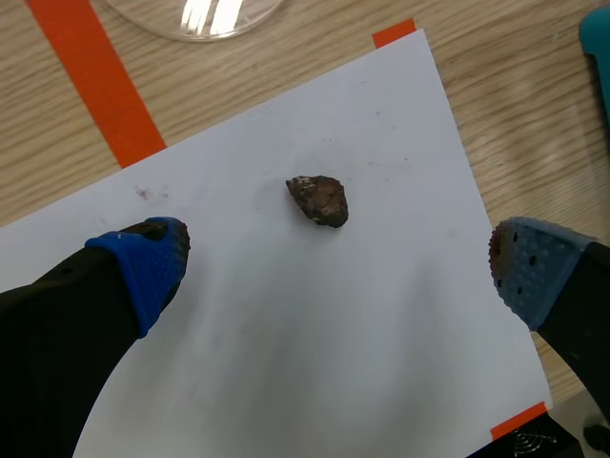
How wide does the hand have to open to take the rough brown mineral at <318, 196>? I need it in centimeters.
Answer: 2 cm
